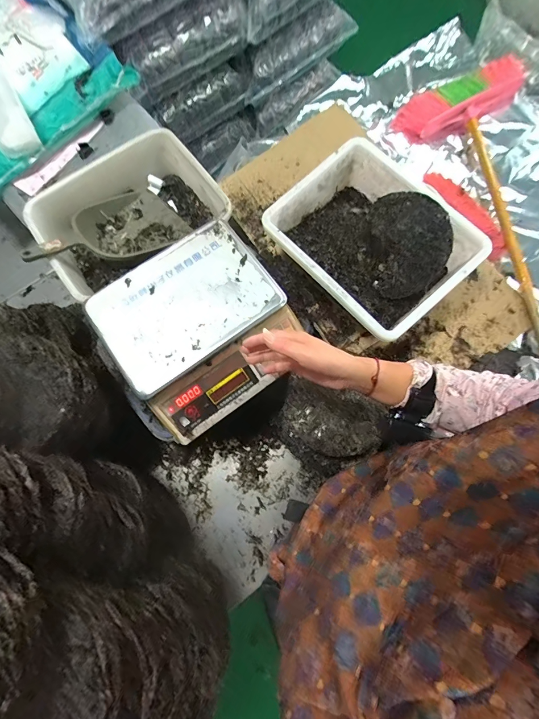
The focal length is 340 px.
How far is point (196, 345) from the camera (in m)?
0.630
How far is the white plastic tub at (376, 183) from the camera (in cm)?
70.8
